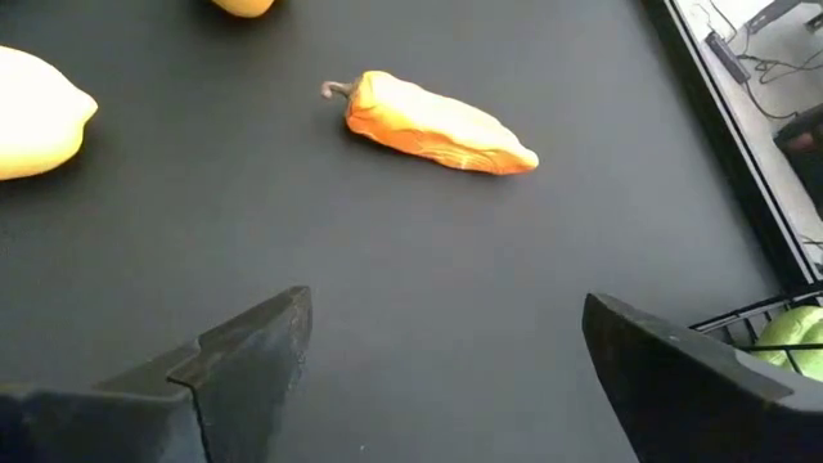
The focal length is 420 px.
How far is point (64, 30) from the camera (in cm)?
22.1
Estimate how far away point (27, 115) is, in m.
0.167
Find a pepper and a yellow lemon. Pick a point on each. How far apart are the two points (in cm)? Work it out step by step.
Pepper: at (416, 121), depth ≈ 23.9 cm
Yellow lemon: at (46, 108), depth ≈ 17.2 cm
Offset across the image ≈ 15.4 cm
Depth offset = 23.9 − 17.2 = 6.7 cm
Total distance = √(offset across the image² + depth offset²) = √(15.4² + 6.7²) = 16.8 cm
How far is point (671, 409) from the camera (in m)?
0.076
